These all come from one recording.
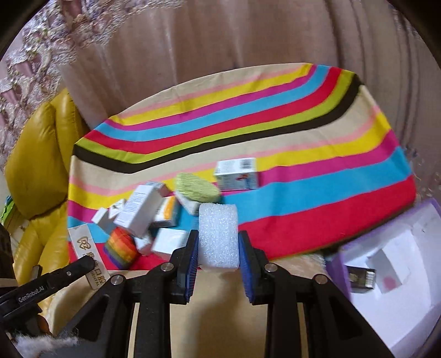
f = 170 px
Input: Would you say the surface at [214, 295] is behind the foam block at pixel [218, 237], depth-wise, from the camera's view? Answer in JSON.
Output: {"answer": true}
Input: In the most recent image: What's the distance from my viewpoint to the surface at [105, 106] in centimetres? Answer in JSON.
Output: {"answer_cm": 54}
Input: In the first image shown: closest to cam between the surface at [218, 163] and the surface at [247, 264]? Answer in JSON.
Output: {"answer": "surface at [247, 264]"}
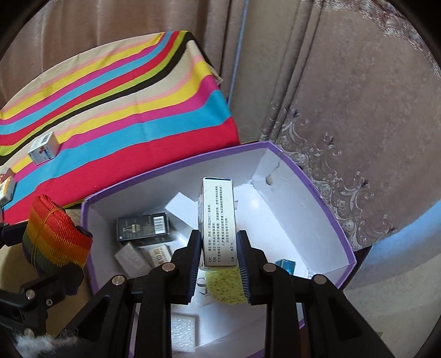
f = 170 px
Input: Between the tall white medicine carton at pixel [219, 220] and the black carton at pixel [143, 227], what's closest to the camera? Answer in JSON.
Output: {"answer": "tall white medicine carton"}
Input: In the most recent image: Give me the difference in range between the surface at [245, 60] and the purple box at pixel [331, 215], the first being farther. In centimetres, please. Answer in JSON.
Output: {"answer_cm": 37}
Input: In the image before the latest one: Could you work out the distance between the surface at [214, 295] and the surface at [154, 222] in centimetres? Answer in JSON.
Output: {"answer_cm": 15}
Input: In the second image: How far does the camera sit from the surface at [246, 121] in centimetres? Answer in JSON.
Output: {"answer_cm": 92}
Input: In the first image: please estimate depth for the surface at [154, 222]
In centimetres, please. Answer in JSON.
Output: {"answer_cm": 27}
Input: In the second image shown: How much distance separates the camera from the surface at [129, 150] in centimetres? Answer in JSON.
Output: {"answer_cm": 24}
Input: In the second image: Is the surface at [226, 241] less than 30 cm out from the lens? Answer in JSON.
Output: {"answer": true}
